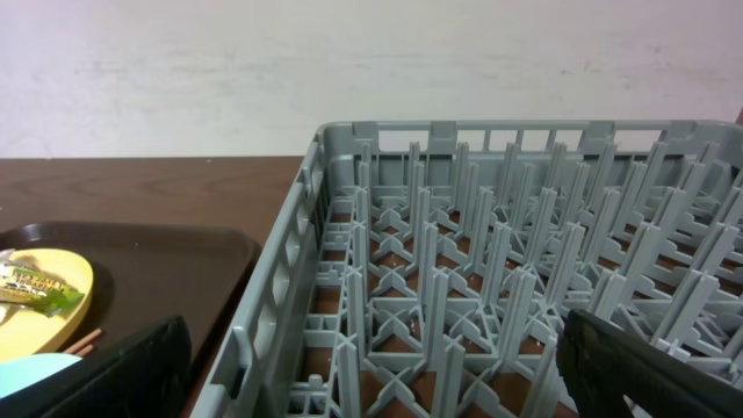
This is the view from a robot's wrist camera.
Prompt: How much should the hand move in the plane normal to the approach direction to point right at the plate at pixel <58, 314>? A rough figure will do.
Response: Go 26 cm to the left and 14 cm down.

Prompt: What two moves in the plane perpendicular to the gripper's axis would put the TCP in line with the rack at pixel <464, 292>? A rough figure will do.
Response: The in-plane displacement from the gripper axis to the rack at pixel <464, 292> amounts to 8 cm to the right and 13 cm down.

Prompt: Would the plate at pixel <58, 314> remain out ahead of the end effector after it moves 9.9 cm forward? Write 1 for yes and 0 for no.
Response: 1

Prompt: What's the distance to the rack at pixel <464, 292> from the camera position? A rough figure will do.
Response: I'd estimate 33 cm.

